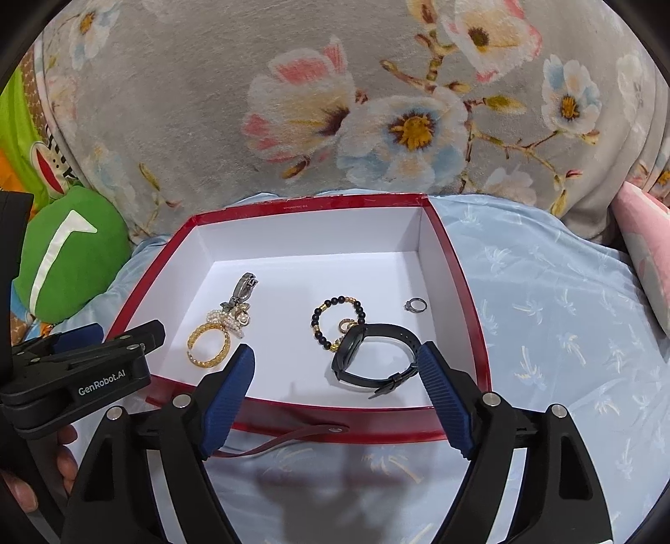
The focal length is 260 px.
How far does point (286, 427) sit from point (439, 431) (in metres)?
0.12

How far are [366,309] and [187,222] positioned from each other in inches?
10.79

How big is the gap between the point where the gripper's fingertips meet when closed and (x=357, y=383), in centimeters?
10.2

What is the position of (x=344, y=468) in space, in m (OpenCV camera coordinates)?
(0.006, 0.153, 0.172)

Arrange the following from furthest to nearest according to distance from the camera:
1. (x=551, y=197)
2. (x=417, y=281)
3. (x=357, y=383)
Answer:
(x=551, y=197) → (x=417, y=281) → (x=357, y=383)

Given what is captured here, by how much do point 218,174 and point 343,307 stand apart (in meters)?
0.32

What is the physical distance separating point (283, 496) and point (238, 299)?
0.776 feet

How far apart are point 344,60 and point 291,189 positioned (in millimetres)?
239

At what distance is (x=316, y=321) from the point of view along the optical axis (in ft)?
0.92

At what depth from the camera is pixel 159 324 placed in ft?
0.49

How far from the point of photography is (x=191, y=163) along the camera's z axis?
37.0 centimetres

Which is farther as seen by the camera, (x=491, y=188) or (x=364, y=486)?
(x=491, y=188)

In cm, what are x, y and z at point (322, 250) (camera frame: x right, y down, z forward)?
(-1.9, -4.2, 36.1)

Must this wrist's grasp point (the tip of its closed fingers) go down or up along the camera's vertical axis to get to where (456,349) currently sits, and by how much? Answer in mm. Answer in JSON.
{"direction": "down", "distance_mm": 20}

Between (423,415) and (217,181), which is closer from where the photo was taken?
(423,415)

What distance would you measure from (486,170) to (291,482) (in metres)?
0.52

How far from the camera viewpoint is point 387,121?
1.073 feet

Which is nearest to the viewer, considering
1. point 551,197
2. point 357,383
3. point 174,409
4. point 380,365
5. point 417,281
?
point 174,409

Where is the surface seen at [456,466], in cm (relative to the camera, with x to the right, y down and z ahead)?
(10.0, 15.4, 15.8)

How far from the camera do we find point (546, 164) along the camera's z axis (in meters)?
0.33

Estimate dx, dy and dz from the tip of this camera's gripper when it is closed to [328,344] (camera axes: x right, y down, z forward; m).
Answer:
(-0.010, 0.027, 0.128)

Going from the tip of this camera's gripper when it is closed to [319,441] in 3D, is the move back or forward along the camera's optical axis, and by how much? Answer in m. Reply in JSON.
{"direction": "forward", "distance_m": 0.064}

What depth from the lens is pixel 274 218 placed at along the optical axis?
1.074 feet

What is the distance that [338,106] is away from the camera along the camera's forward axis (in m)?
0.31

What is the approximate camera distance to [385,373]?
233 mm

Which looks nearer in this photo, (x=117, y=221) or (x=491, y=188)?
(x=491, y=188)

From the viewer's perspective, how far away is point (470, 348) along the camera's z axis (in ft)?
0.54
